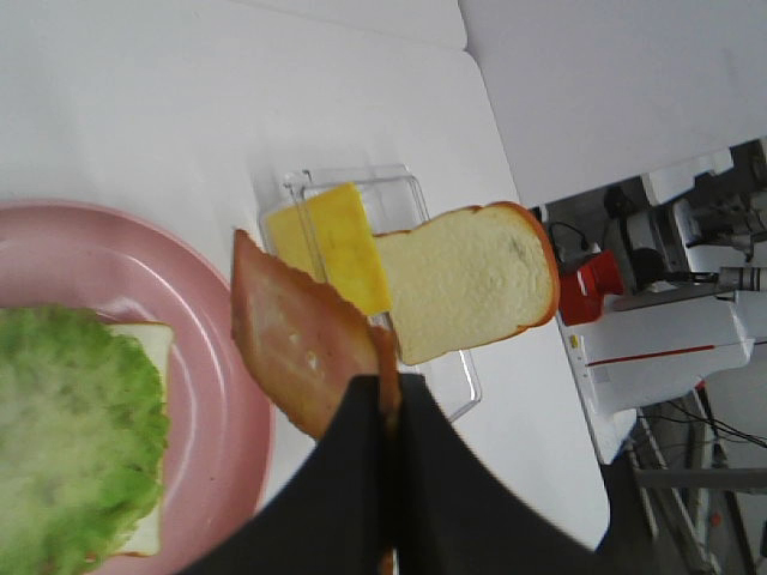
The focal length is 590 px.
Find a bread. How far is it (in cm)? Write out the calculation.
Position in the image: (472, 276)
Endpoints: (450, 213), (487, 341)
Span in pixels = √((487 − 450)² + (341 − 213)²) = 133 px
Real span ≈ 9.8 cm
Depth = focal length × real span ÷ span in pixels = 590 × 9.8 ÷ 133 = 43.5 cm
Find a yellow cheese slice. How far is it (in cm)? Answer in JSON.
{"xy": [352, 268], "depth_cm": 35.2}
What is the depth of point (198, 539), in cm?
30.1
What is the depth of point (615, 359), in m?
1.774
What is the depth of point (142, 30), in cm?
36.8
